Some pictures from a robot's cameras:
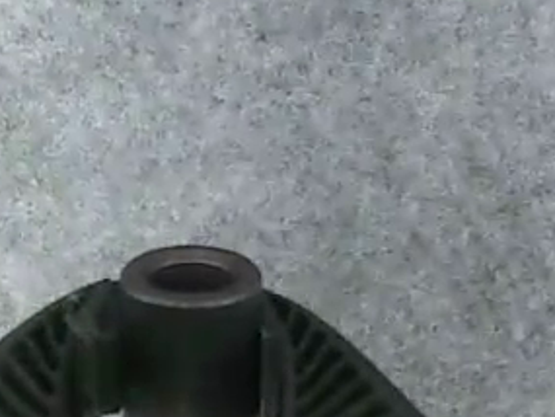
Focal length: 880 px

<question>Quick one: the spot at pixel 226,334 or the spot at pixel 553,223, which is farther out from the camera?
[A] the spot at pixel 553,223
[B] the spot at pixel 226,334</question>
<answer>[A] the spot at pixel 553,223</answer>
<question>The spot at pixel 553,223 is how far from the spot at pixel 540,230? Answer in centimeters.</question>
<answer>0.4 centimeters</answer>
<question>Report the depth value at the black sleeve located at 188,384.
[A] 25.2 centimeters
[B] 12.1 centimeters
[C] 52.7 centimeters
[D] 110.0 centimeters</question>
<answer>[B] 12.1 centimeters</answer>
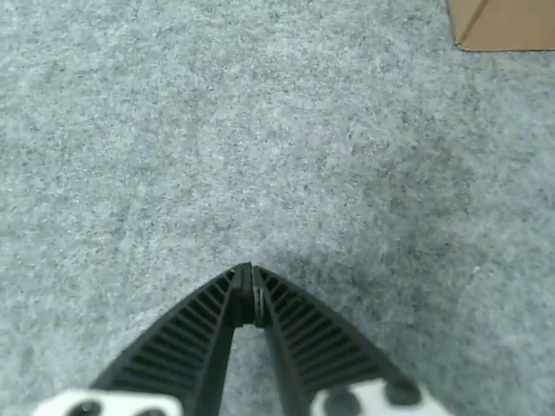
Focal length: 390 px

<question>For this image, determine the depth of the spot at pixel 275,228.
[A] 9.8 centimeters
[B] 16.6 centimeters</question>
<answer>[B] 16.6 centimeters</answer>
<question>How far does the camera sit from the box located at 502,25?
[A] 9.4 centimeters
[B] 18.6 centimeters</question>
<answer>[B] 18.6 centimeters</answer>
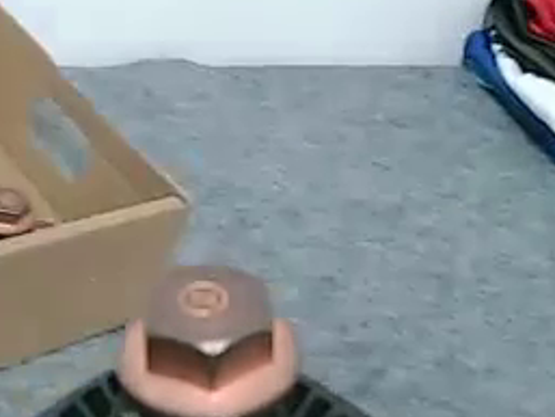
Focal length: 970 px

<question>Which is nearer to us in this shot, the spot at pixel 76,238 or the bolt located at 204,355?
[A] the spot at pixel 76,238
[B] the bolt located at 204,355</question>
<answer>[B] the bolt located at 204,355</answer>
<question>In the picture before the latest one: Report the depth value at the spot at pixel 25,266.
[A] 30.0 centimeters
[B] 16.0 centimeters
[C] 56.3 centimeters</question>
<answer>[B] 16.0 centimeters</answer>
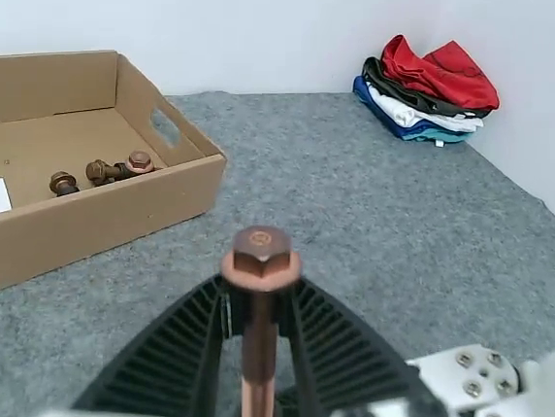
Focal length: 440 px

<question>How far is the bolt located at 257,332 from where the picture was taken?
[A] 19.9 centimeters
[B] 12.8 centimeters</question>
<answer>[B] 12.8 centimeters</answer>
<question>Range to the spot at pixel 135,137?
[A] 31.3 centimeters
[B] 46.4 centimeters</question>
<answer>[B] 46.4 centimeters</answer>
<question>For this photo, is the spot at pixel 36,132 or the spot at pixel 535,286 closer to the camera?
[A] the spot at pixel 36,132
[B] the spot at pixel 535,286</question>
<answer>[A] the spot at pixel 36,132</answer>
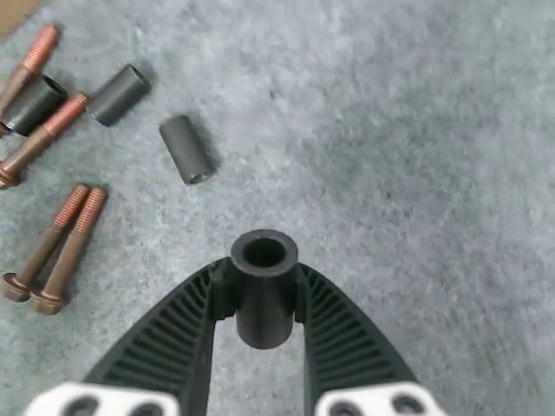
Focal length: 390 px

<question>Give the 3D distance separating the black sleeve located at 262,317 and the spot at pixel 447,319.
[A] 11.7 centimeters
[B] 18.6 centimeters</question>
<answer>[A] 11.7 centimeters</answer>
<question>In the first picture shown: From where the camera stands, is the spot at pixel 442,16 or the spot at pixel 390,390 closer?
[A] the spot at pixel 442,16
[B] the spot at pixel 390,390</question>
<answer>[B] the spot at pixel 390,390</answer>
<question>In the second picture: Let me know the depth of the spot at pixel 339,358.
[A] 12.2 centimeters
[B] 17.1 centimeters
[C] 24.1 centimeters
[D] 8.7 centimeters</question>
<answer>[D] 8.7 centimeters</answer>
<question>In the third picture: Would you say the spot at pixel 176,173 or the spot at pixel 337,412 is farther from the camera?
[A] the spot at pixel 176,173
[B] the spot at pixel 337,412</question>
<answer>[A] the spot at pixel 176,173</answer>
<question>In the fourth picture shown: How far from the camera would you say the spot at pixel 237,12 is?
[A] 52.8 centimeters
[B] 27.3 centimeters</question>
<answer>[A] 52.8 centimeters</answer>
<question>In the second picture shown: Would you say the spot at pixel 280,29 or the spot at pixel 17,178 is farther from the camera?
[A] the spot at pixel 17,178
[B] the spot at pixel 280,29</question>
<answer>[B] the spot at pixel 280,29</answer>
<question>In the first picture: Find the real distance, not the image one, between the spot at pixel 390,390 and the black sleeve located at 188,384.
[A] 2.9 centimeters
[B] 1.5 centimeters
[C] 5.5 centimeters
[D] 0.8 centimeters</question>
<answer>[A] 2.9 centimeters</answer>
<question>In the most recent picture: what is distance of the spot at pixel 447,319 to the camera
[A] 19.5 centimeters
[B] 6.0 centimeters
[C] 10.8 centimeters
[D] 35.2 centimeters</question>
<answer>[A] 19.5 centimeters</answer>
